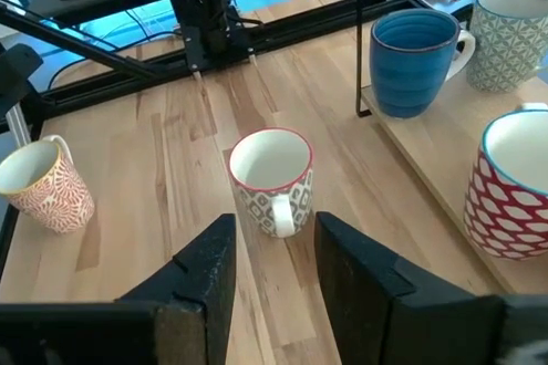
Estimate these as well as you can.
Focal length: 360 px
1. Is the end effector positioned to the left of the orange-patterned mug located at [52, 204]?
No.
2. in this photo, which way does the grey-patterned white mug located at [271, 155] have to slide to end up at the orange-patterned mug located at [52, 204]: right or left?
Left.
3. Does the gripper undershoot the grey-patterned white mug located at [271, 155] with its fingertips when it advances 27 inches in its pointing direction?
No.
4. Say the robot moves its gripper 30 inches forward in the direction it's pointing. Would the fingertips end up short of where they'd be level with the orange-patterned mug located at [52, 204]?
No.
